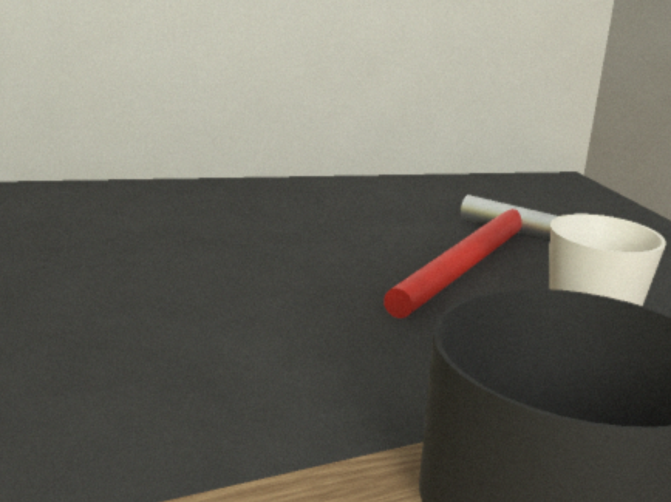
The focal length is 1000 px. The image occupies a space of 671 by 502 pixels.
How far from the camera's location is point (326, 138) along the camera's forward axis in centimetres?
112.9

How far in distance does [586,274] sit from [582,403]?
0.413 feet

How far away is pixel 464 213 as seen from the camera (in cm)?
102.0

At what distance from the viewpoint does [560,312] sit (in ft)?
2.002

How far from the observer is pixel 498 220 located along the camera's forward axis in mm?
961

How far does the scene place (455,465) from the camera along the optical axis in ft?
1.657

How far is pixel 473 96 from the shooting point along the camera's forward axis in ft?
3.858

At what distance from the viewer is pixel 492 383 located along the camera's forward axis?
617mm

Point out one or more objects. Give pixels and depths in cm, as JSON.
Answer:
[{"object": "hammer", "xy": [467, 251], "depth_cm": 87.6}, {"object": "pot", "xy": [637, 479], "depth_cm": 46.0}]

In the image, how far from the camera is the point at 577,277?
0.724 metres

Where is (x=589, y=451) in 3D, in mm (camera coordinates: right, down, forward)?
(119, 94, 456)

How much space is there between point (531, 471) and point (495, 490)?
2.4 cm

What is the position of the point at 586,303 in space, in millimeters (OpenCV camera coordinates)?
(156, 33, 606)
